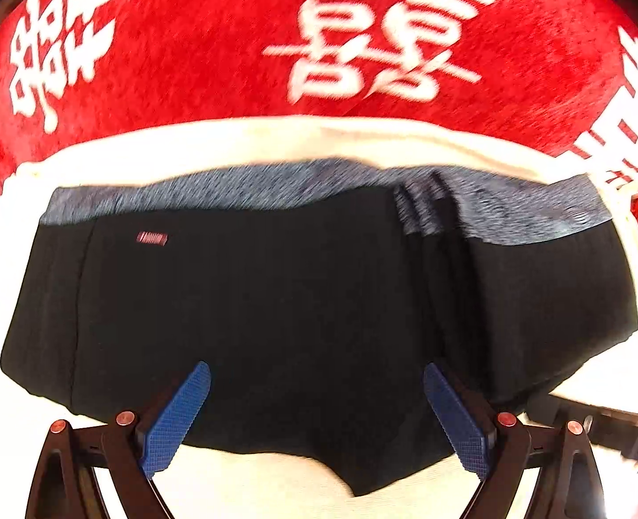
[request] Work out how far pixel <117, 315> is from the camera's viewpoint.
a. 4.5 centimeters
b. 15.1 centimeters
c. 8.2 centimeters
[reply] b
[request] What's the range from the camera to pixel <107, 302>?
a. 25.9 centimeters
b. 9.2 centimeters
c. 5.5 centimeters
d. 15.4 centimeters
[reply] d
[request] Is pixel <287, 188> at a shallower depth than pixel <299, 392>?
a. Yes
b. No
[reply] b
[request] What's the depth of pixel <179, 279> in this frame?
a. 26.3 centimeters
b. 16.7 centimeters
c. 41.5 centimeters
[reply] b
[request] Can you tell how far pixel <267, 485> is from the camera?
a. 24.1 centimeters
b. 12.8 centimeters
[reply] b
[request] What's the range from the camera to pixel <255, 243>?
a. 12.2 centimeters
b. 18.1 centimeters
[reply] b
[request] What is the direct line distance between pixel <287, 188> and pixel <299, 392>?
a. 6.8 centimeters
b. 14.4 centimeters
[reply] b
